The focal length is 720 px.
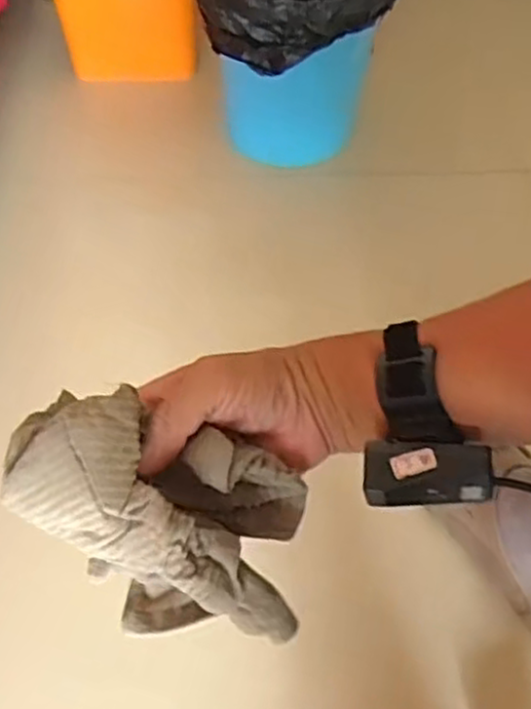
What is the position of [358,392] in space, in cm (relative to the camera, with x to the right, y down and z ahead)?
(5.6, 2.2, 44.2)

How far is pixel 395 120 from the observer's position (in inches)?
40.16

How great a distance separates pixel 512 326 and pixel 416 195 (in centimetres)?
72.3

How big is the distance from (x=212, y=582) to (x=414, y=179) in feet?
2.58

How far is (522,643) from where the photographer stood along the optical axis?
0.71m

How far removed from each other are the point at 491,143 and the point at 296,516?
777 mm

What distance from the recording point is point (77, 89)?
3.642 ft

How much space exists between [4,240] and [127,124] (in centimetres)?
27.0

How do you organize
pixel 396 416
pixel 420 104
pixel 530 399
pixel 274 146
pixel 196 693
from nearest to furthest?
pixel 530 399, pixel 396 416, pixel 196 693, pixel 420 104, pixel 274 146

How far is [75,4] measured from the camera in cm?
99.8

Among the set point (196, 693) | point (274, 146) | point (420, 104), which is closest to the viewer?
point (196, 693)

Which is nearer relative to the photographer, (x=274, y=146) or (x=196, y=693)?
(x=196, y=693)

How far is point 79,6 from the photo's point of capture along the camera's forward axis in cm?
100.0

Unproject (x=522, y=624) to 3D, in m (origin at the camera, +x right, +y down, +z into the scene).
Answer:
(0.245, 0.255, 0.718)

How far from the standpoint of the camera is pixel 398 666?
27.38 inches

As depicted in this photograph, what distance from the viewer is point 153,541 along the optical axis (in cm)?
39.4

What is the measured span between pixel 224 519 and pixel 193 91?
85.5cm

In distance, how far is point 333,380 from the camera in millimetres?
448

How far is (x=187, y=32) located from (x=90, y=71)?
0.554 feet

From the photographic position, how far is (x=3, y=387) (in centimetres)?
103.2

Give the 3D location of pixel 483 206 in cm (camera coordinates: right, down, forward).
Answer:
(32.7, -22.3, 107.0)

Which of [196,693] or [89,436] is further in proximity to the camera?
[196,693]
